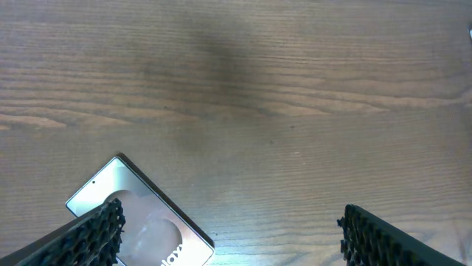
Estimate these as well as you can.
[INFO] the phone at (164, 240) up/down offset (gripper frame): 15.7 cm down
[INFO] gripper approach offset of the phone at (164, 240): 12.0 cm
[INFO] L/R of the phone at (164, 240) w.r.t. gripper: Left
